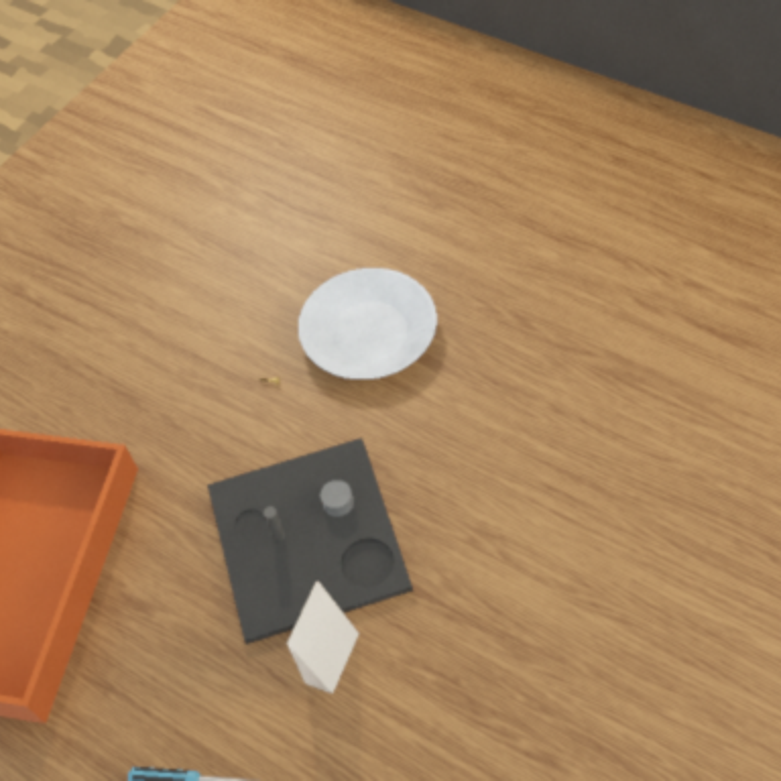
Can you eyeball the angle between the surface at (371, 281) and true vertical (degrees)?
59°.
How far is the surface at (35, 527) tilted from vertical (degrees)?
90°.
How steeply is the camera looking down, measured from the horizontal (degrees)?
56°.
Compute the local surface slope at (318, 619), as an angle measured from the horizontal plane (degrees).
75°.
